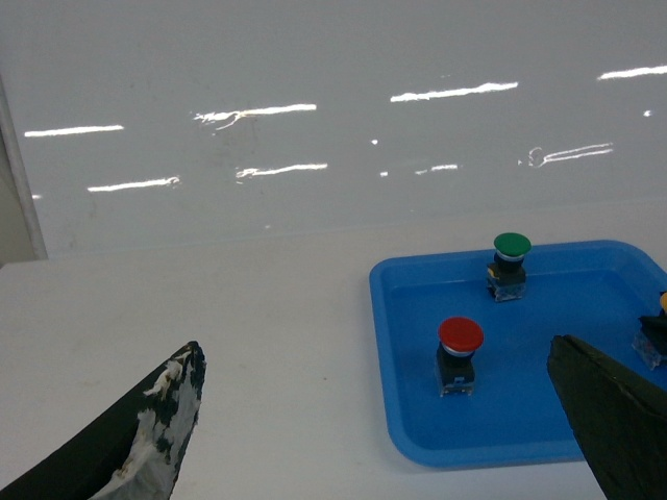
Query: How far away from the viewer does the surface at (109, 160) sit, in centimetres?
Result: Approximately 63.9cm.
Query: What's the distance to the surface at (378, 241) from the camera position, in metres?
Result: Approximately 0.621m.
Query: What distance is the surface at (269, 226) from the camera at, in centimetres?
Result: Approximately 66.3cm.
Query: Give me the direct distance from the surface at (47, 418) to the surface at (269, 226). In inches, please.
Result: Approximately 14.6in.
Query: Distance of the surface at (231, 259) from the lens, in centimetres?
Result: Approximately 61.7cm.
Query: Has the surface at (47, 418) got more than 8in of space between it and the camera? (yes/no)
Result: Yes.
